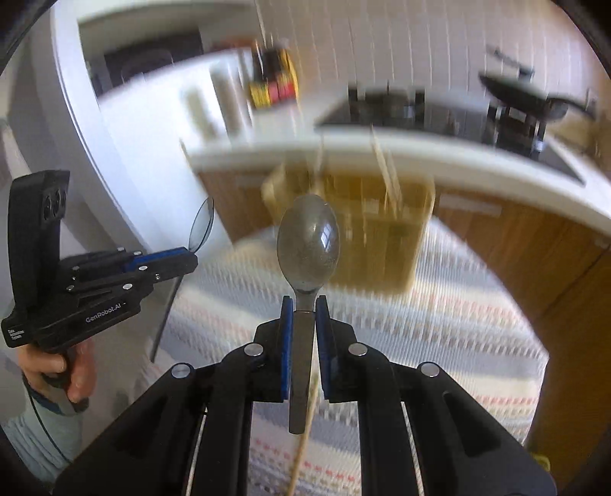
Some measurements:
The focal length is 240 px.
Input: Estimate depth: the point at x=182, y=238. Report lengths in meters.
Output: 0.597
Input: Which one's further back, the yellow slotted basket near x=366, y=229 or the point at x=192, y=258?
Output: yellow slotted basket near x=366, y=229
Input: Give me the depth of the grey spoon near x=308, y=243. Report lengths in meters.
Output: 0.125
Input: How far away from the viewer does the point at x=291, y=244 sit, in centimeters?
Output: 12.8
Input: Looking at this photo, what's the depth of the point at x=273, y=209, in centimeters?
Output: 29.2
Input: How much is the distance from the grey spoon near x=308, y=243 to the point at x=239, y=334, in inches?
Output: 9.8
